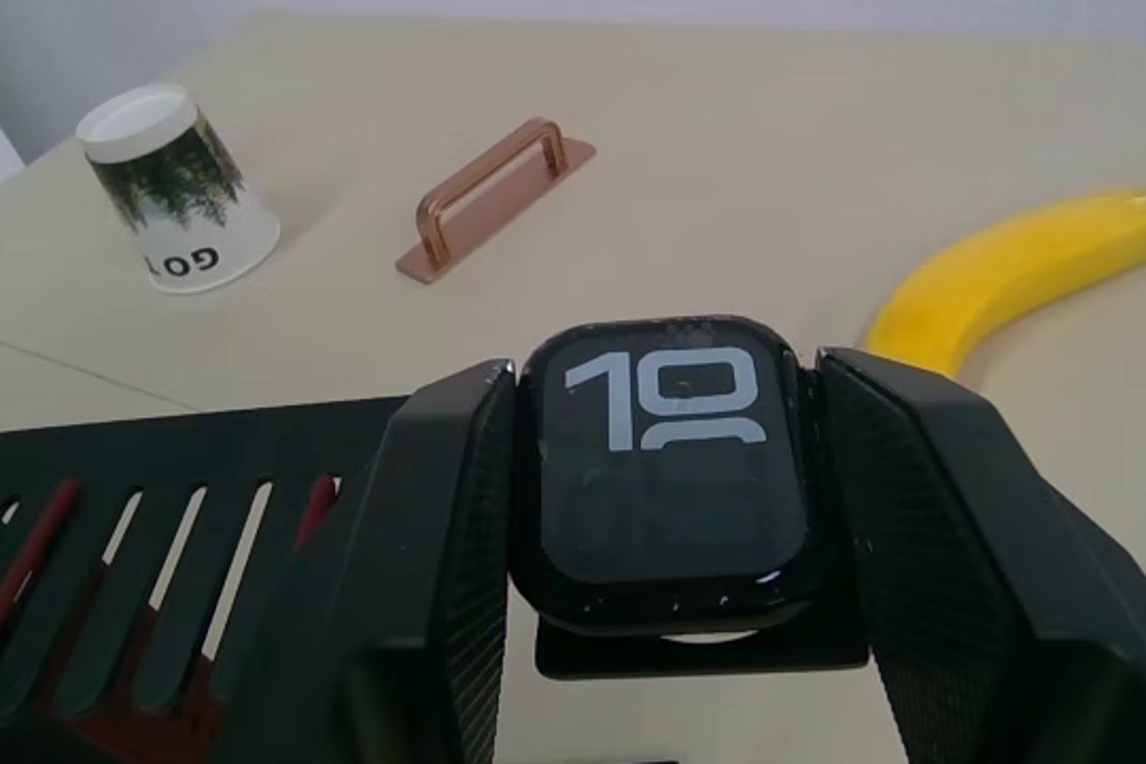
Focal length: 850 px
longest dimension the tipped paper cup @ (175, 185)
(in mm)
114 millimetres.
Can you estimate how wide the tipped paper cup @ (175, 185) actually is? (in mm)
63 millimetres.
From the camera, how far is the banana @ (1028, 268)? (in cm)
32.0 centimetres.
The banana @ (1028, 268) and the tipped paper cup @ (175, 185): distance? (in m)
0.396 metres.
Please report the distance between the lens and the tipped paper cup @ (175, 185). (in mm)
428 millimetres.
